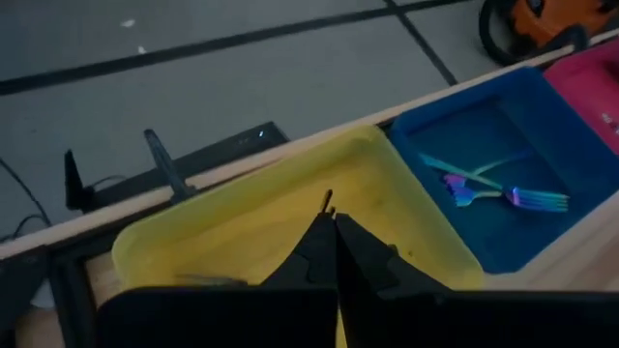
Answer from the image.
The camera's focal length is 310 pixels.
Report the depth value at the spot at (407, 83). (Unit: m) approximately 1.649 m
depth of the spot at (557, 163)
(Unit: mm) approximately 433 mm
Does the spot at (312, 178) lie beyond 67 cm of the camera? no
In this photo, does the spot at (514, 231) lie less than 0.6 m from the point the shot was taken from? yes
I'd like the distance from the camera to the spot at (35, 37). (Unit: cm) approximately 124.3 cm
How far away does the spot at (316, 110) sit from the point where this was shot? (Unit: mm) approximately 1431 mm
